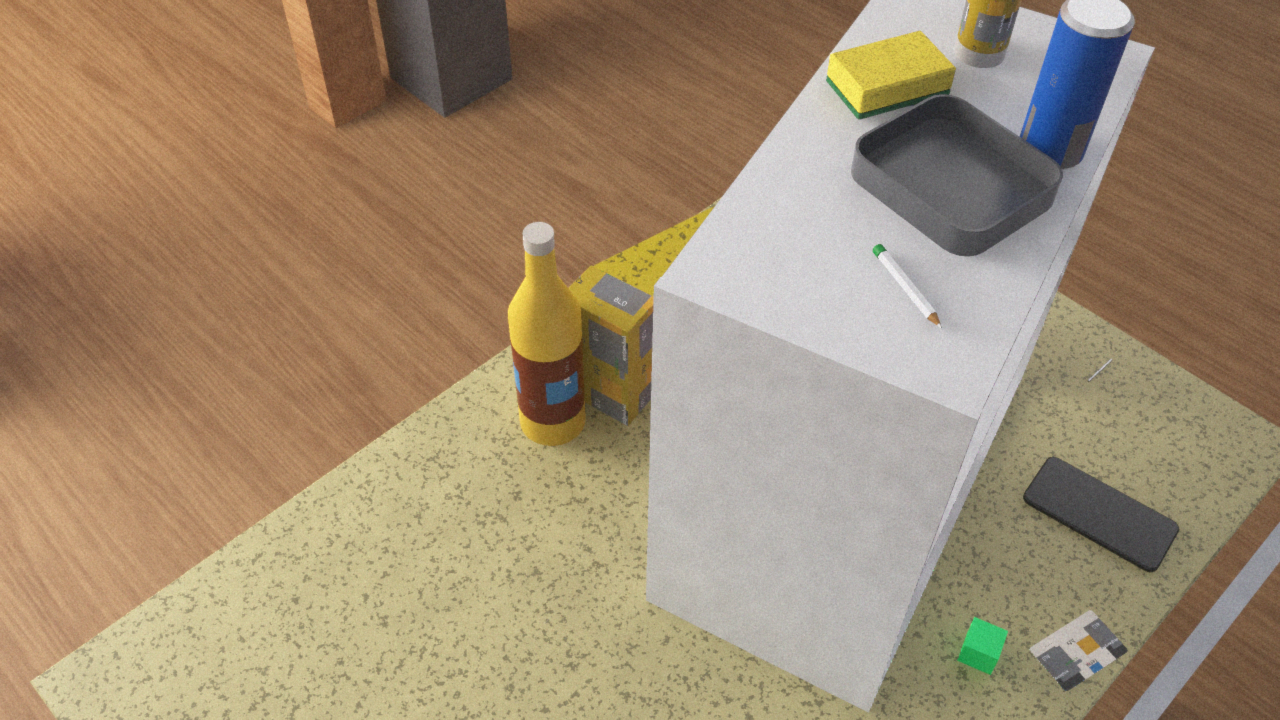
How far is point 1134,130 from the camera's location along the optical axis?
2764mm

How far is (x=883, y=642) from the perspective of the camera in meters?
1.08

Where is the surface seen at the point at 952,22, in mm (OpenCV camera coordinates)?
(284, -306, 1104)

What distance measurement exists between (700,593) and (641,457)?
0.23 metres

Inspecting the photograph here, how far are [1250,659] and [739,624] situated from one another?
117.0cm

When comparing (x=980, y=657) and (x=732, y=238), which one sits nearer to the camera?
(x=732, y=238)

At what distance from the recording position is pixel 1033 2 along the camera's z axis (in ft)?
10.10

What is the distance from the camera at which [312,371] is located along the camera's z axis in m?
2.30

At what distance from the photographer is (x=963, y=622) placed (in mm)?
1248

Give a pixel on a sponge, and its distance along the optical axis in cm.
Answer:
(889,74), 100.8 cm

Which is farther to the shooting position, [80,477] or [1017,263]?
[80,477]

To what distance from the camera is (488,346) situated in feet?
7.67

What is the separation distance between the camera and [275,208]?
101.46 inches

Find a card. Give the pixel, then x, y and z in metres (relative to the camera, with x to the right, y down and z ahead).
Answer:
(1078, 650), at (0.443, 0.293, 1.228)

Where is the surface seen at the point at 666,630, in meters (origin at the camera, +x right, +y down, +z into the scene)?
(0.027, 0.275, 1.239)

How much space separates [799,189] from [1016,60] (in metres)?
0.27

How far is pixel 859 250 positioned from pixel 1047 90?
191mm

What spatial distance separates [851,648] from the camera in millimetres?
1115

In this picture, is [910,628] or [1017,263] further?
[910,628]
